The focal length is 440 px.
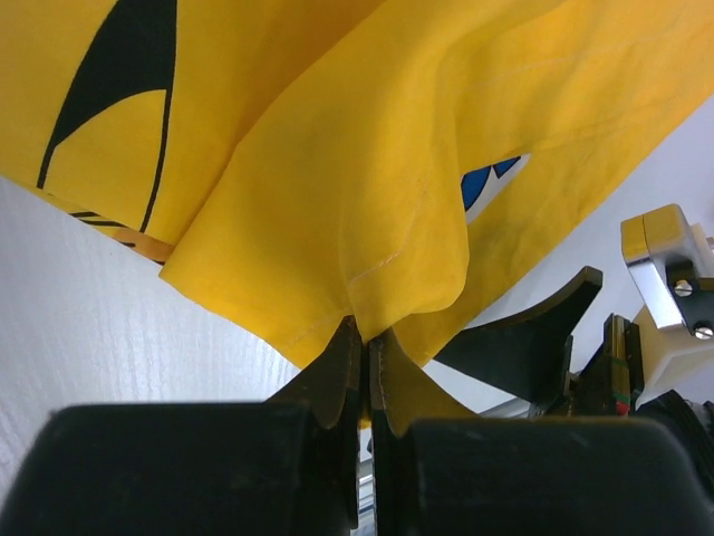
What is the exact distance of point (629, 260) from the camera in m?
0.17

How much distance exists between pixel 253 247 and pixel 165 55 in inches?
2.86

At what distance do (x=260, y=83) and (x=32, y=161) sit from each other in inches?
2.89

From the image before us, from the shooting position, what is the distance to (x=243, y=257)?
0.572 feet

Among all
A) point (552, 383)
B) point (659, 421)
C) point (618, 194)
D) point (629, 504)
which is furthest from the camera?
point (618, 194)

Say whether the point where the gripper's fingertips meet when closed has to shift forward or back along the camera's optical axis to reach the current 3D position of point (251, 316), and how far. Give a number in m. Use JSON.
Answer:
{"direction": "forward", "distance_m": 0.039}

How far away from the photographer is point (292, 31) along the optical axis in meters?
0.14

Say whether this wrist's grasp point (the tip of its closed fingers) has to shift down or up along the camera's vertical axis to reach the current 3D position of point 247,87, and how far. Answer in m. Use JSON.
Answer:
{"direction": "up", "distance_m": 0.081}

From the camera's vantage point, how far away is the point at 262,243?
0.17 meters

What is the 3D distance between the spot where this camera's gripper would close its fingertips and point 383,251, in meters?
0.03

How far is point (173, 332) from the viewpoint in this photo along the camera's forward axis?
193 mm

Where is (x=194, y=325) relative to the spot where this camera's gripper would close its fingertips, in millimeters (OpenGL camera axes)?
(-77, -7, -48)

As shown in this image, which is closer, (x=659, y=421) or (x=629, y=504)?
(x=629, y=504)

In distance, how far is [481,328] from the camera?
0.28m

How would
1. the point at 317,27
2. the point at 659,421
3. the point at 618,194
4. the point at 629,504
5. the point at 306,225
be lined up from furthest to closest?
the point at 618,194, the point at 659,421, the point at 306,225, the point at 317,27, the point at 629,504

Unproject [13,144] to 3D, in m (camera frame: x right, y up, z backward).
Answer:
(-0.100, 0.035, -0.123)

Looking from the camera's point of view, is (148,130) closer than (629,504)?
No

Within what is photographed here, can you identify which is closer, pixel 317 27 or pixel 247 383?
pixel 317 27

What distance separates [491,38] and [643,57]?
11.1cm

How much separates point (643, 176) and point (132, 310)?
13.41 inches

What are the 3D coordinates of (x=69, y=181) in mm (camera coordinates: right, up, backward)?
(-92, 27, -135)

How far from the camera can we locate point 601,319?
44.8cm

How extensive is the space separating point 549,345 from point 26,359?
0.27m

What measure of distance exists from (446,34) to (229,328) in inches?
6.11

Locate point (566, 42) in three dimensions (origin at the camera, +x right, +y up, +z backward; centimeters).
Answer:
(9.3, 10.3, -19.6)

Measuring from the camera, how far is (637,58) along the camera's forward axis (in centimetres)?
22.7

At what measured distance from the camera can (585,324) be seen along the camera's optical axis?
16.87 inches
